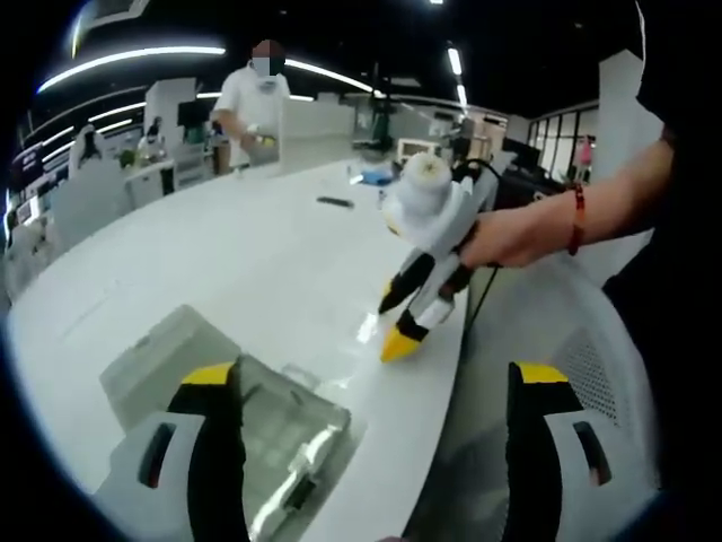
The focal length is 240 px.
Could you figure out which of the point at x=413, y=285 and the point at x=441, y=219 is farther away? The point at x=413, y=285.
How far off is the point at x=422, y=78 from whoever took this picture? Around 378.5 cm.
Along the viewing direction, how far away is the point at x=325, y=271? Around 39.4 cm.
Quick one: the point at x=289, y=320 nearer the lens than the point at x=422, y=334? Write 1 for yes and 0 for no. 0
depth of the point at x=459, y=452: Around 16.4 cm.
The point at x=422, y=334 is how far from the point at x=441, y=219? Around 10.6 cm.
